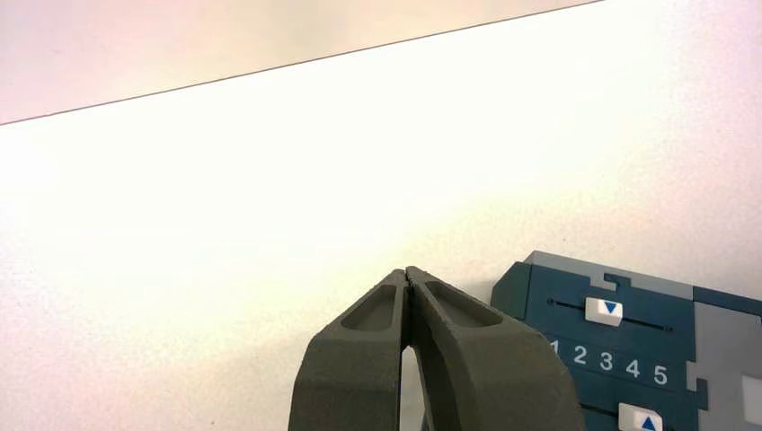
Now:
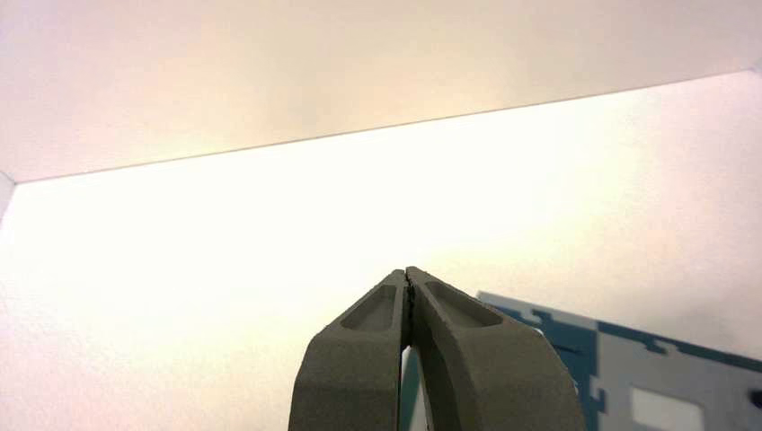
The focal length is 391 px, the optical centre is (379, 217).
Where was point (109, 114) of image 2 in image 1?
[53, 36]
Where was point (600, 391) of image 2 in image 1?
[700, 382]
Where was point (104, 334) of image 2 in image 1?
[85, 303]
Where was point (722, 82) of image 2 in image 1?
out of view
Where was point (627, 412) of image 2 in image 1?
[738, 409]
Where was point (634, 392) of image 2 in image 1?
[746, 383]
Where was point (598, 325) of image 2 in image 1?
[693, 292]
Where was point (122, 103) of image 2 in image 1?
[66, 20]
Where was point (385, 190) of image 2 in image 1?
[404, 121]
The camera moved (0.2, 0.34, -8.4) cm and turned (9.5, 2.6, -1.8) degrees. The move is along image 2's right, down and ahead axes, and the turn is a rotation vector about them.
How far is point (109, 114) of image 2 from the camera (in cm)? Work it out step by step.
In image 1: (53, 36)
Lens distortion: small
Without the rotation = (53, 36) rotated by (-9.5, -2.6, 1.8) degrees = (49, 95)
Shift in x = 49 - 109 = -60 px
Pixels from centre = 49 - 379 = -330 px
Depth = (focal length * move right - pixels from centre * move ahead) / shift = (391 * 0.2 - (-330) * (-8.4)) / (-60) = (78.2 - 2772) / (-60) = -2693.8 / (-60) = 44.9 cm
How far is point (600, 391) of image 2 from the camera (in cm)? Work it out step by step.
In image 1: (700, 382)
Lens distortion: small
Without the rotation = (700, 382) rotated by (-9.5, -2.6, 1.8) degrees = (692, 468)
Shift in x = 692 - 600 = 92 px
Pixels from centre = 692 - 379 = 313 px
Depth = (focal length * move right - pixels from centre * move ahead) / shift = (391 * 0.2 - 313 * (-8.4)) / 92 = (78.2 - (-2629.2)) / 92 = 2707.4 / 92 = 29.4 cm
